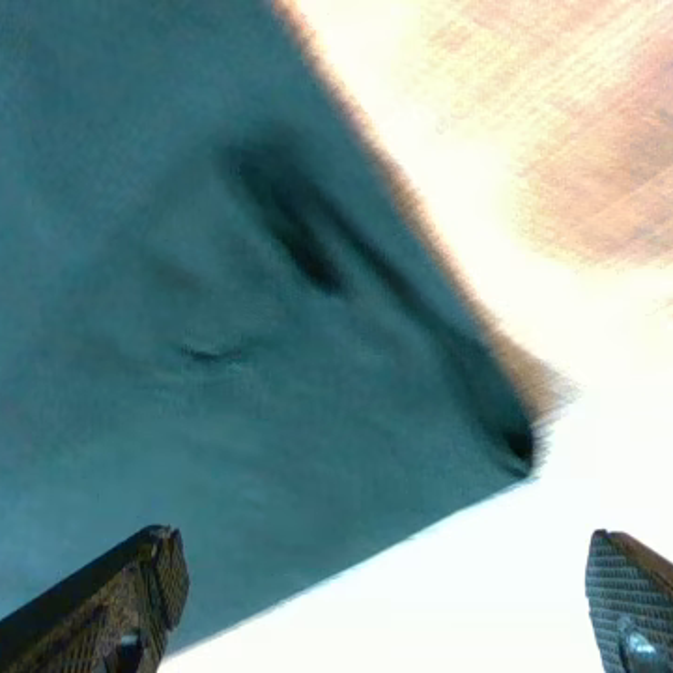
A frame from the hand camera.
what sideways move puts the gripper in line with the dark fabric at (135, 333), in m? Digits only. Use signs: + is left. +0.078
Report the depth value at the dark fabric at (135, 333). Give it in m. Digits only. 0.187
